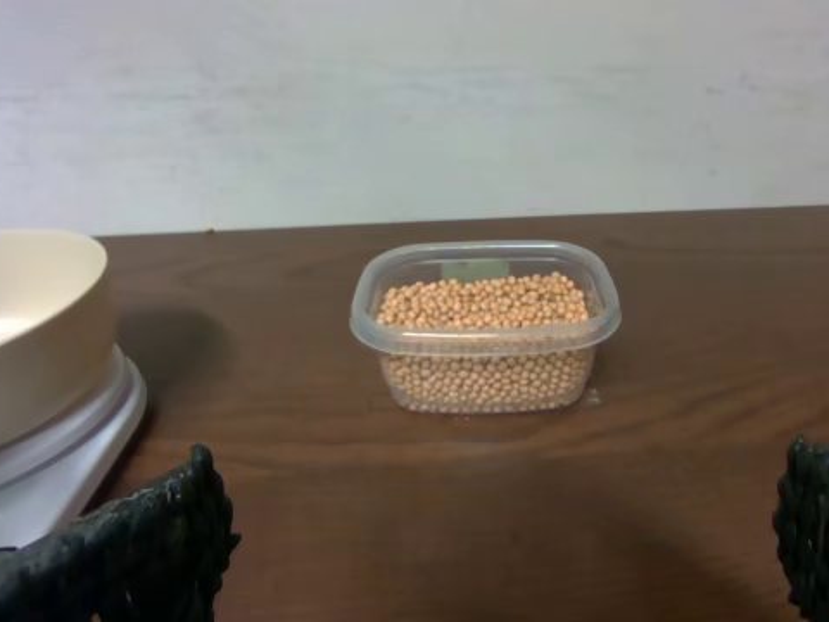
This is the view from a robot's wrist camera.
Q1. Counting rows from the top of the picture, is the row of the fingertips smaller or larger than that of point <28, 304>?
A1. larger

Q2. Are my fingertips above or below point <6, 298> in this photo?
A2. below

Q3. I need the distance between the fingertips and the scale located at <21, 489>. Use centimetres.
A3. 30.2

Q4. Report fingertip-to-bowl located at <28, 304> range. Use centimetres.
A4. 39.3

